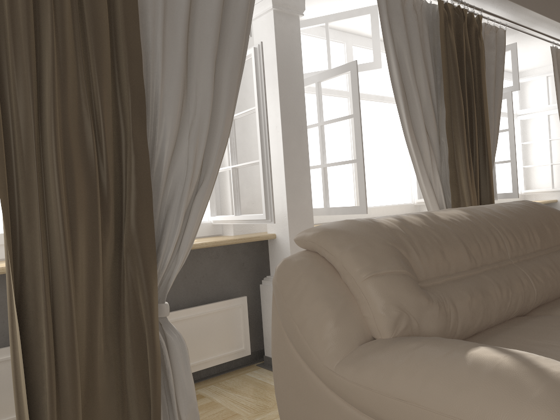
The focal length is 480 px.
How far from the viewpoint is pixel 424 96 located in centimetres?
305

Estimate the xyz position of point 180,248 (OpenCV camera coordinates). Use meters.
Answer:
(-0.40, 0.16, 1.95)

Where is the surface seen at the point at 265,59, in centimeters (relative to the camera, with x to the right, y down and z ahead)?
(-8, -88, 284)

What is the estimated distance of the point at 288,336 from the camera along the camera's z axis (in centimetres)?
164

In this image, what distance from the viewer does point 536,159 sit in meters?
5.58

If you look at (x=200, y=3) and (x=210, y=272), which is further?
(x=210, y=272)

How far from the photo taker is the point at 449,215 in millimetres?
2061

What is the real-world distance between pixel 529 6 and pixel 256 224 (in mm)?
2657

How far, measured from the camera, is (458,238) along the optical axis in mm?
1887

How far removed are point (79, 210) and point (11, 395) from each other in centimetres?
104

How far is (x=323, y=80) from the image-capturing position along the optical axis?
3.12m

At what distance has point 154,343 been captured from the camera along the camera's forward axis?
1768mm

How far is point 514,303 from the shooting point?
74.1 inches

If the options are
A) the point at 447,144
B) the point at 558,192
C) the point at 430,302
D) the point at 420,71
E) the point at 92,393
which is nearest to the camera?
the point at 430,302

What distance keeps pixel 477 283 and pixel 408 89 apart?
1.55 meters

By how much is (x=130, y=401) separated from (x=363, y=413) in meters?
0.92

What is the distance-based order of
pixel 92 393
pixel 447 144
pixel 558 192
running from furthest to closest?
pixel 558 192, pixel 447 144, pixel 92 393

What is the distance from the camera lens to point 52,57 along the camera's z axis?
158 centimetres

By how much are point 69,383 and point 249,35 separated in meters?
1.60

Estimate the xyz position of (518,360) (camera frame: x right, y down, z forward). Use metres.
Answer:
(0.57, 0.36, 1.16)

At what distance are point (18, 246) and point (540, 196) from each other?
556 centimetres

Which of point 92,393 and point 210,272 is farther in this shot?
point 210,272

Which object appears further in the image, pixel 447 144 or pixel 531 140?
pixel 531 140
